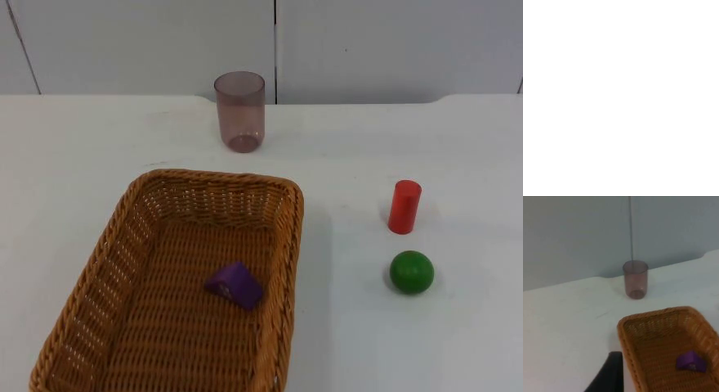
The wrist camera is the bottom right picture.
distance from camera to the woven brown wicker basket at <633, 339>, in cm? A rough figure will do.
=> ~59 centimeters
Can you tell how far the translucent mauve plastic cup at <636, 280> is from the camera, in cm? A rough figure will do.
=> ~69 centimeters
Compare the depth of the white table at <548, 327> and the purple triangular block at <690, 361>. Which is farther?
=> the white table
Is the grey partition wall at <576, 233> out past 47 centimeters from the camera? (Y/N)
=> Y
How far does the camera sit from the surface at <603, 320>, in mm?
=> ~672 millimeters
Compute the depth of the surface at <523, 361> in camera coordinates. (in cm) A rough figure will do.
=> ~57 centimeters
